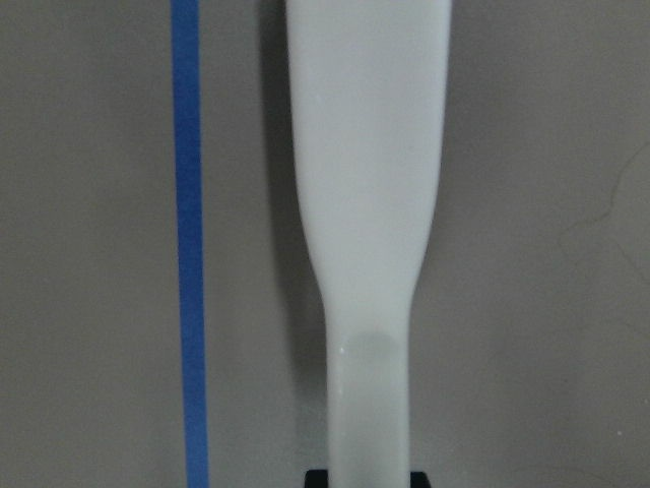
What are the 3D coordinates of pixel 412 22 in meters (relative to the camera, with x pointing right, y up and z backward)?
(0.024, 0.062, -0.133)

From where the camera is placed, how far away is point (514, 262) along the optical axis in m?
0.20

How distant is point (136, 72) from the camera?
17.5 centimetres

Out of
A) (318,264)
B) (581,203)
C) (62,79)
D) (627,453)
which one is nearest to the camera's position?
(318,264)

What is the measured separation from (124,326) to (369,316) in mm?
110

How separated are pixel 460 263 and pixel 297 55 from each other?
0.359 feet

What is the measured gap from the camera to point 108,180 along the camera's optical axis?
7.24 inches

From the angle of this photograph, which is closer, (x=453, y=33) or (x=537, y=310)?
(x=453, y=33)

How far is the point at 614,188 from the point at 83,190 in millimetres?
215

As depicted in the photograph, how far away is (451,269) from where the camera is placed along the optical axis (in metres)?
0.20

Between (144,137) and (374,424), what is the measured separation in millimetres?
135

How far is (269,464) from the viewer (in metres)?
0.22

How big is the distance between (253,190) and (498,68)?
0.11 m

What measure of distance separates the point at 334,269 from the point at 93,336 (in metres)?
0.12

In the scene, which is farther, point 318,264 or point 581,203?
point 581,203

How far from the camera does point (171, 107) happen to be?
0.18 m

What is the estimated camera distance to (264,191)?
0.617ft

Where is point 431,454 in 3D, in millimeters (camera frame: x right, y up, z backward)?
(49, -100, -221)

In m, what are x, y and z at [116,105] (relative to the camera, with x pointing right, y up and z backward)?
(-0.079, 0.052, -0.177)

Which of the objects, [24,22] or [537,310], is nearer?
[24,22]

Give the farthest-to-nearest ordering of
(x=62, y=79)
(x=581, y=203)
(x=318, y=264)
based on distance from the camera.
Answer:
(x=581, y=203) > (x=62, y=79) > (x=318, y=264)

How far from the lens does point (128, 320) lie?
0.20 m

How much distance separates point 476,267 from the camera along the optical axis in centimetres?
19.9
